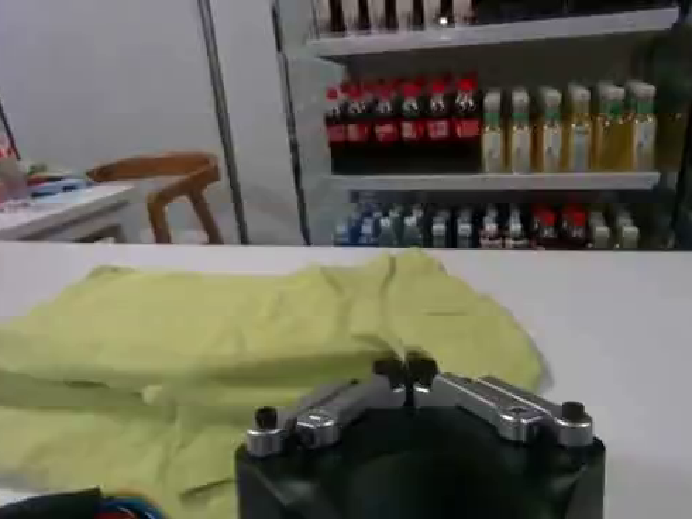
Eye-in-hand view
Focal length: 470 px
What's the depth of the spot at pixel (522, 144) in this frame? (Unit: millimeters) 1160 millimeters
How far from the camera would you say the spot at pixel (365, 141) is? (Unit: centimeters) 130.4 centimeters
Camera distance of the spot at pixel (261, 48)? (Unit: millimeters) 1884 millimeters
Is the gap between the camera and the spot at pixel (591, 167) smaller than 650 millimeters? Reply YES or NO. NO
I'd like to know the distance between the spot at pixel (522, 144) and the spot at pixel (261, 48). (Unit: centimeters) 118.9 centimeters
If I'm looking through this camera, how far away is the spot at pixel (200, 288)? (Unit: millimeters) 536 millimeters
